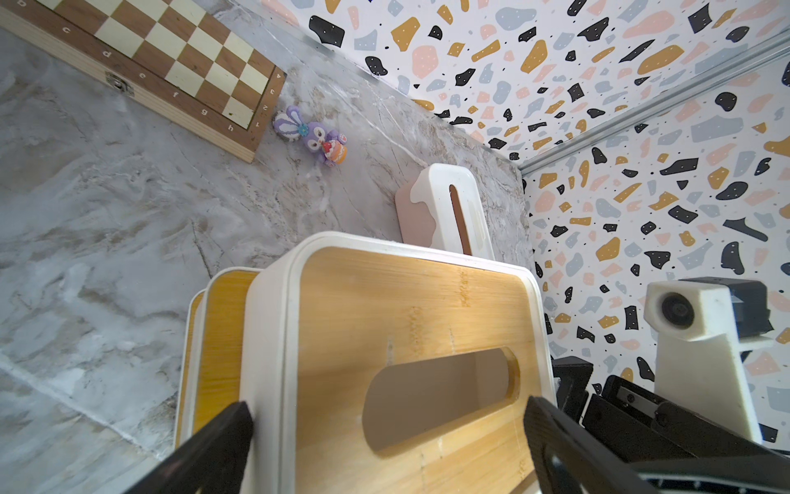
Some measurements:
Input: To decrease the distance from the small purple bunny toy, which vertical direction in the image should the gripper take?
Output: up
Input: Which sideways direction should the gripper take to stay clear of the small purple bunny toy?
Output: right
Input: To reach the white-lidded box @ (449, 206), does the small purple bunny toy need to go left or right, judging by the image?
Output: right
